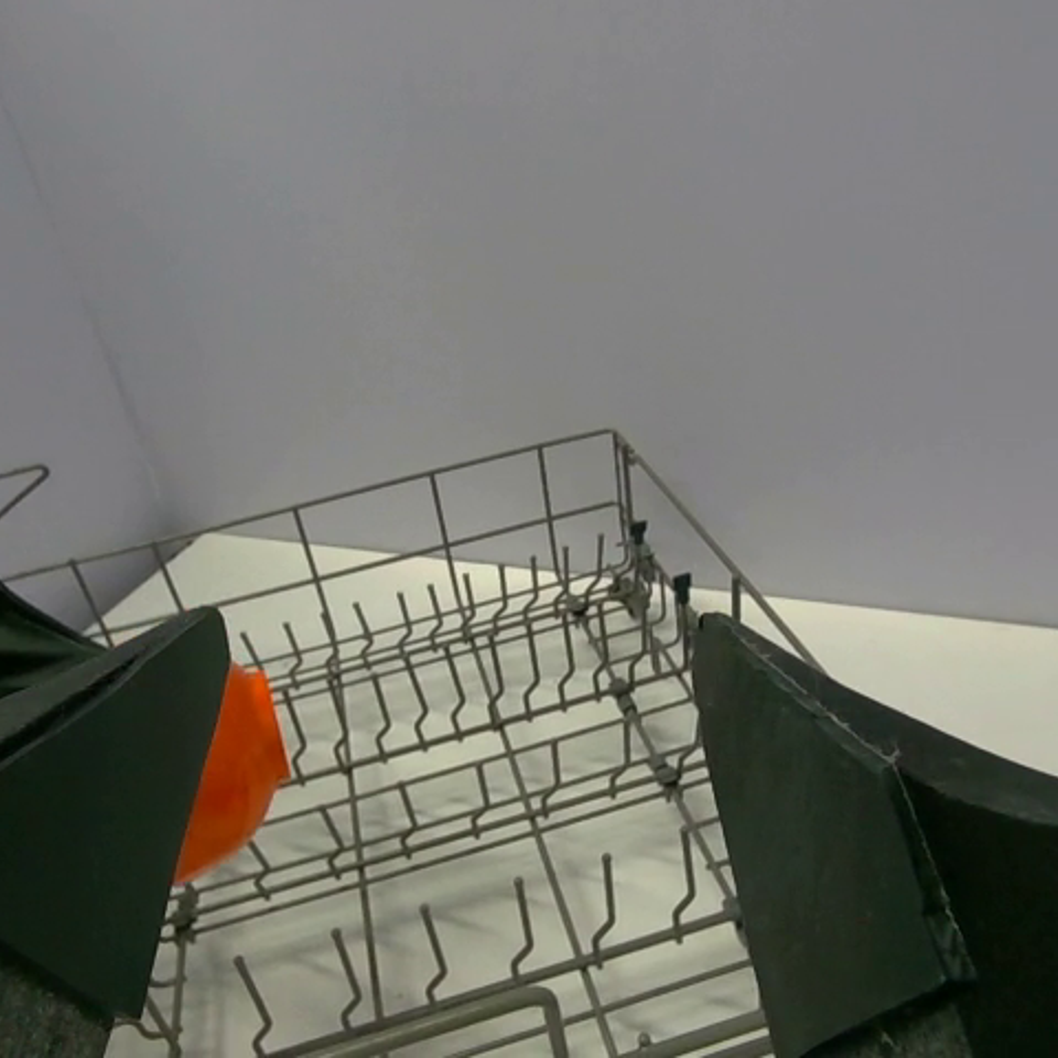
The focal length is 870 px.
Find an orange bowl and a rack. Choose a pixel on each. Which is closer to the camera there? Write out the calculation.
Orange bowl: at (230, 761), depth ≈ 36.1 cm
Rack: at (490, 662), depth ≈ 70.4 cm
Compare the depths: 36.1 < 70.4
Answer: orange bowl
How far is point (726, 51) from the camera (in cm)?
54.5
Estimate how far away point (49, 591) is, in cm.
88.0
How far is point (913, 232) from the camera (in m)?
0.55
